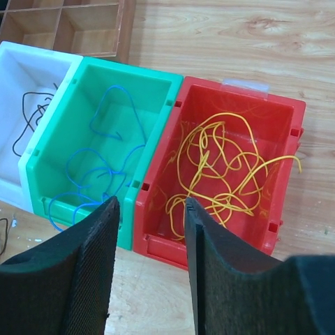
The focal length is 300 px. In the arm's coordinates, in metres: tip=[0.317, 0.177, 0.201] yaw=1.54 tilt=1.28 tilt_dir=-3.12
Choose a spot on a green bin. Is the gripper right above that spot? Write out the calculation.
Green bin: pixel (137, 70)
Going straight down, the gripper lands at: (188, 253)
Offset right in the picture ≈ -0.042 m
Offset up in the picture ≈ 0.179 m
Picture right, in the arm's axes = (cos(yaw), sin(yaw)) = (cos(1.54), sin(1.54)) = (0.031, 1.000)
Picture up, in the arm's axes = (-sin(yaw), cos(yaw)) = (-1.000, 0.031)
Move = offset right * picture right + offset up * picture up = -0.042 * (0.031, 1.000) + 0.179 * (-1.000, 0.031) = (-0.180, -0.036) m
Goal = tip + move = (0.317, 0.177) + (-0.180, -0.036) = (0.137, 0.141) m
Length of the move = sqrt((-0.180)^2 + (-0.036)^2) = 0.184 m
Lined up (within 0.02 m)? 0.184 >= 0.02, so no
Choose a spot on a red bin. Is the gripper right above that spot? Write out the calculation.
Red bin: pixel (290, 133)
Going straight down, the gripper lands at: (188, 253)
Offset right in the picture ≈ 0.101 m
Offset up in the picture ≈ 0.091 m
Picture right, in the arm's axes = (cos(yaw), sin(yaw)) = (cos(1.54), sin(1.54)) = (0.031, 1.000)
Picture up, in the arm's axes = (-sin(yaw), cos(yaw)) = (-1.000, 0.031)
Move = offset right * picture right + offset up * picture up = 0.101 * (0.031, 1.000) + 0.091 * (-1.000, 0.031) = (-0.088, 0.104) m
Goal = tip + move = (0.317, 0.177) + (-0.088, 0.104) = (0.229, 0.281) m
Length of the move = sqrt((-0.088)^2 + 0.104^2) = 0.136 m
Lined up (within 0.02 m)? 0.136 >= 0.02, so no
